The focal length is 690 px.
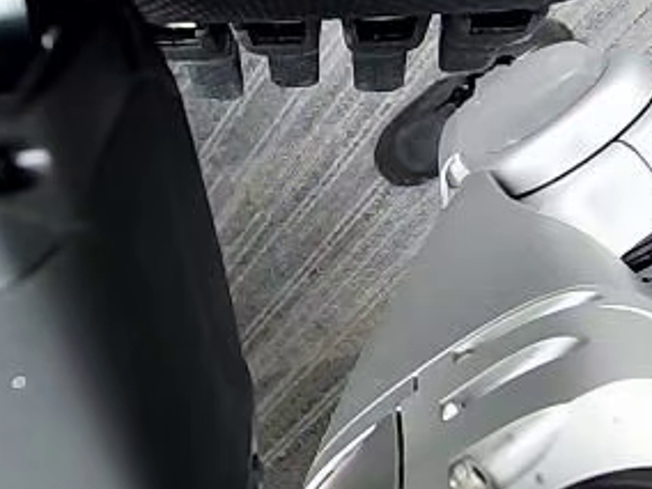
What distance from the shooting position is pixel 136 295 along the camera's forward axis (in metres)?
0.064

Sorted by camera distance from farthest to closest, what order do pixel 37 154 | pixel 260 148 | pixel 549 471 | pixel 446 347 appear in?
1. pixel 260 148
2. pixel 446 347
3. pixel 549 471
4. pixel 37 154

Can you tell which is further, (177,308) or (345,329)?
(345,329)

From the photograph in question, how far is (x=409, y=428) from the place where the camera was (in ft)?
0.519

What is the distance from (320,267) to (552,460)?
61.0cm

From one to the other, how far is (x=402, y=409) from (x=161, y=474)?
10.8cm

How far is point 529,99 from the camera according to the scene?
30.9 cm

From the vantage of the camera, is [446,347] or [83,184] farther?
[446,347]

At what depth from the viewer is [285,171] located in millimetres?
698

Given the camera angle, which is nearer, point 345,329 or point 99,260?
point 99,260

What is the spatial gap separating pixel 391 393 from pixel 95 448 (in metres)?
0.129

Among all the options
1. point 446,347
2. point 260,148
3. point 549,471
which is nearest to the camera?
point 549,471

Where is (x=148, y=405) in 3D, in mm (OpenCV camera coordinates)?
(-17, 16, 68)

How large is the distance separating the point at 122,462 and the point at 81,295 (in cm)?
1.8

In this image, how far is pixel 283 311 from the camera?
0.780 metres

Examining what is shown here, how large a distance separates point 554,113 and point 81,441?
246 millimetres

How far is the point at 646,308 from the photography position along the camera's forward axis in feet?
0.590

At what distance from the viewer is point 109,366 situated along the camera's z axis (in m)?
0.063

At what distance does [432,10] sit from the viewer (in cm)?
9.0

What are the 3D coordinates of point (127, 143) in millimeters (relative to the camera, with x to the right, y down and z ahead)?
(-18, -9, 63)

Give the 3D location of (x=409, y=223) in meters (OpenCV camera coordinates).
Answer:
(0.082, -0.021, 0.681)

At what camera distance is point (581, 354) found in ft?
0.499

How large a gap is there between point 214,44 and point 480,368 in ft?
0.325
